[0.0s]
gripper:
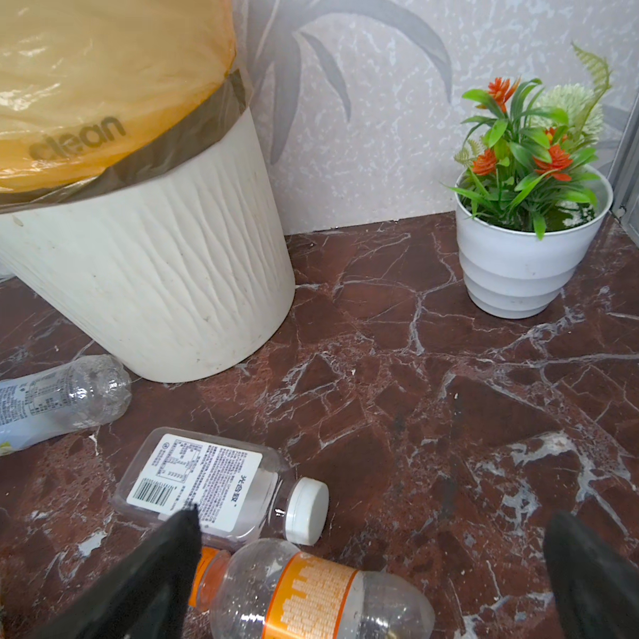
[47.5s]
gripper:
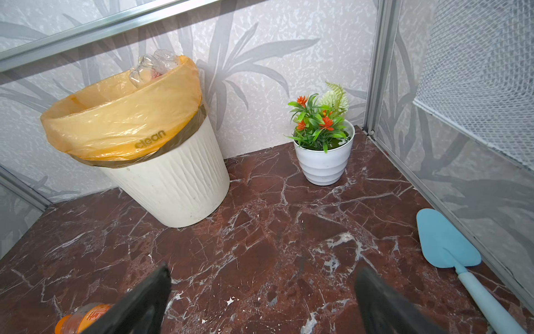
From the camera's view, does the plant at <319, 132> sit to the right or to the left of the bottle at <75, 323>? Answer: right
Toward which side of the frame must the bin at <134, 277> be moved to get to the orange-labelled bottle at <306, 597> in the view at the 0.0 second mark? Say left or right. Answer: right
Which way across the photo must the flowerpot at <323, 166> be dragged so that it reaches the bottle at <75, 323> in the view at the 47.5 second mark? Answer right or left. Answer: left
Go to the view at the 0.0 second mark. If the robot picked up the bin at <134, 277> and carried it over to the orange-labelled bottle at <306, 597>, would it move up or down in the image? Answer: down
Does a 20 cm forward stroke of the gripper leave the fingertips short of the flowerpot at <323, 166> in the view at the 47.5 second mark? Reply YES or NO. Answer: YES
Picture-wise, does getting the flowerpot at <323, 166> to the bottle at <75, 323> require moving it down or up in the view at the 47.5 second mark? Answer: down
